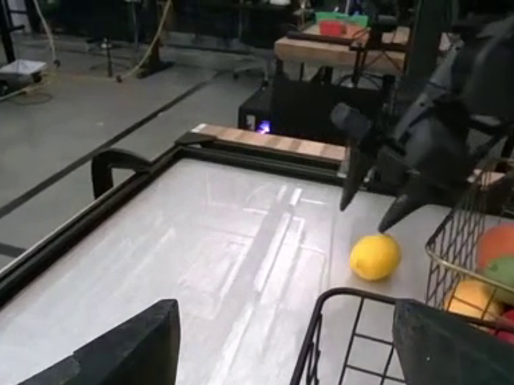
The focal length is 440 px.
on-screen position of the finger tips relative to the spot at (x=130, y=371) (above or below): above
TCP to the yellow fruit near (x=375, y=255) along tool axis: 36.2 cm
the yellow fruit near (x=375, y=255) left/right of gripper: right
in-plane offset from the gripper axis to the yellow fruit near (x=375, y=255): right 13.3 cm / down 12.3 cm
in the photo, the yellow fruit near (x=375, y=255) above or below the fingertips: above
